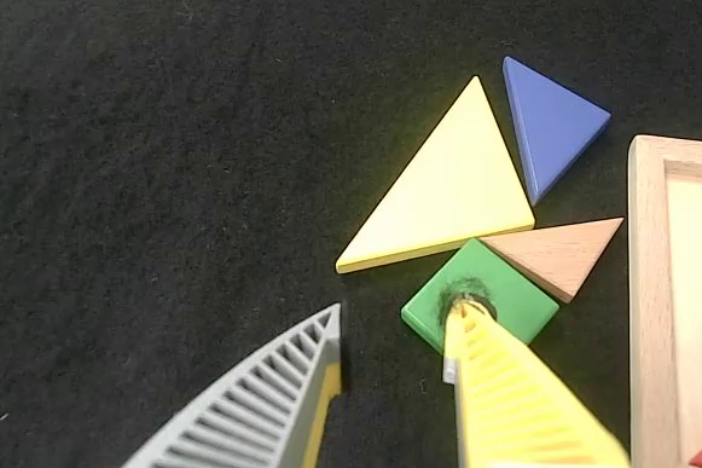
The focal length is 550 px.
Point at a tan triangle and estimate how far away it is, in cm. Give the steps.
Location: (557, 258)
Opposite edges: (551, 227), (561, 300)
Apparent span = sqrt((561 - 551)^2 + (300 - 227)^2) = 74 px
Actual span: about 2.4 cm
Depth = focal length * actual span / apparent span = 550 * 2.4 / 74 = 17.8 cm
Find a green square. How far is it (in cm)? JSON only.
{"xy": [476, 270], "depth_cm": 17.2}
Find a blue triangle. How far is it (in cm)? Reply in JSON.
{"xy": [557, 122], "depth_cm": 20.0}
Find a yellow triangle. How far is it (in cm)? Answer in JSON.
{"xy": [457, 191], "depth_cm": 18.8}
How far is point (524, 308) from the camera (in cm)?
16.7
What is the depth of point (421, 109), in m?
0.215
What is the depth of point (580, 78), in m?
0.219
